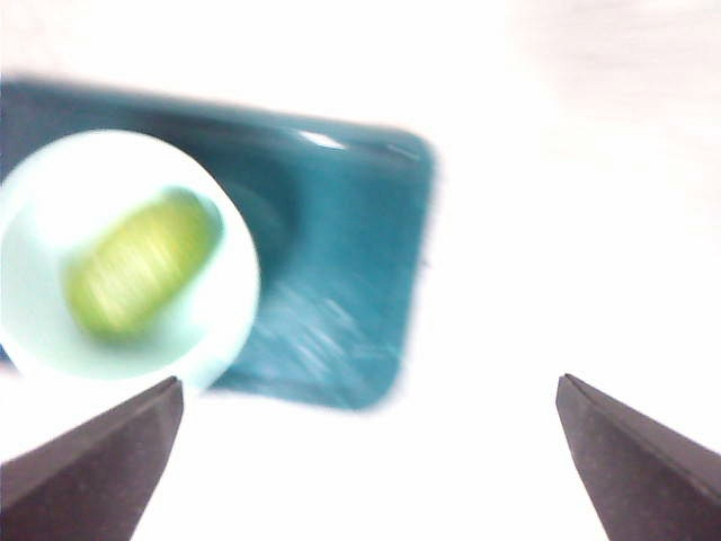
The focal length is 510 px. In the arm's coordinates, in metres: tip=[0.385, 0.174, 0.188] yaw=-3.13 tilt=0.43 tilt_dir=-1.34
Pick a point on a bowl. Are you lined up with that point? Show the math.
Bowl: pixel (45, 327)
Where the gripper would land: (396, 336)
Error right in the picture: about -0.164 m
Error up in the picture: about 0.005 m
Picture right, in the arm's axes = (cos(yaw), sin(yaw)) = (cos(-3.13), sin(-3.13)) = (-1.000, -0.012)
Picture up, in the arm's axes = (-sin(yaw), cos(yaw)) = (0.012, -1.000)
Move = error right * picture right + error up * picture up = -0.164 * (-1.000, -0.012) + 0.005 * (0.012, -1.000) = (0.164, -0.003) m
Target = tip + move = (0.385, 0.174) + (0.164, -0.003) = (0.549, 0.171) m
Distance to move = sqrt(0.164^2 + (-0.003)^2) = 0.164 m
Lined up (within 0.02 m)? 0.164 >= 0.02, so no
